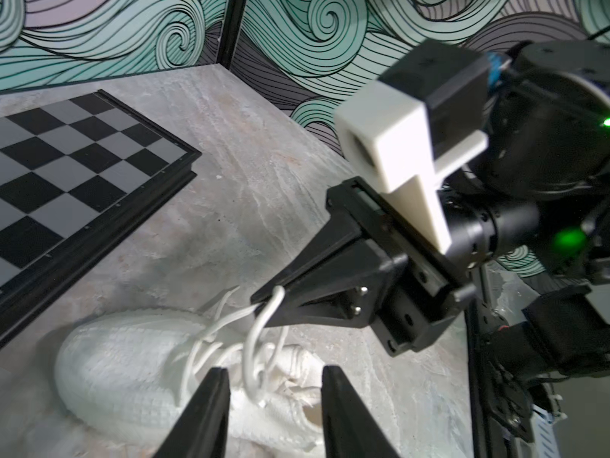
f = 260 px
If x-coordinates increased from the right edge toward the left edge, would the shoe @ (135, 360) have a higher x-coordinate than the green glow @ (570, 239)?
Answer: Yes.
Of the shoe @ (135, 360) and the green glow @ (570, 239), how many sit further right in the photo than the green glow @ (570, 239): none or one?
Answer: None.
